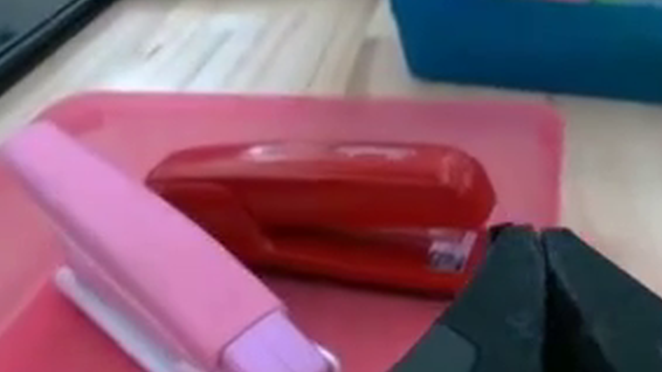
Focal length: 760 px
### So how far away from us is the surface at 511,134 in this picture?
[A] 35 centimetres
[B] 68 centimetres
A

### So how far away from us is the surface at 253,118 in this picture?
[A] 74 centimetres
[B] 38 centimetres
B

### So how far away from us is the surface at 167,265 in this picture?
[A] 16 centimetres
[B] 29 centimetres
B

### So how far away from us is the surface at 384,104 in this picture?
[A] 63 centimetres
[B] 36 centimetres
B

### So how far away from us is the surface at 43,244 in this picture?
[A] 39 centimetres
[B] 18 centimetres
[C] 8 centimetres
A

### So how far away from us is the surface at 504,363 in this picture?
[A] 24 centimetres
[B] 3 centimetres
[C] 13 centimetres
[D] 7 centimetres
D

### What's the depth of the surface at 33,106 in this frame?
[A] 274 centimetres
[B] 56 centimetres
[C] 162 centimetres
[D] 95 centimetres
B

### how far is it the surface at 504,363 to the surface at 384,104
[A] 55 centimetres
[B] 16 centimetres
[C] 9 centimetres
[D] 30 centimetres
D

